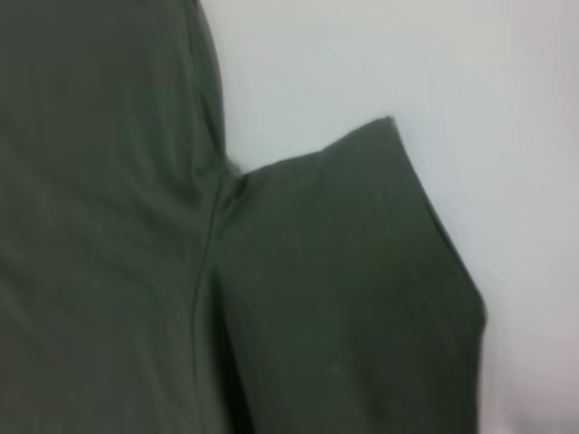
- the spot at column 72, row 33 depth estimate: 35.9 centimetres
- the spot at column 523, row 260 distance from viewpoint: 21.5 centimetres
- farther from viewpoint the spot at column 156, row 413 vs the spot at column 403, row 204: the spot at column 156, row 413
- estimated 3D distance, the spot at column 422, row 226 to the spot at column 403, row 204: 1.3 centimetres
- estimated depth of the spot at column 422, row 226: 23.3 centimetres
- camera-to-spot at column 351, row 240 distance: 24.7 centimetres
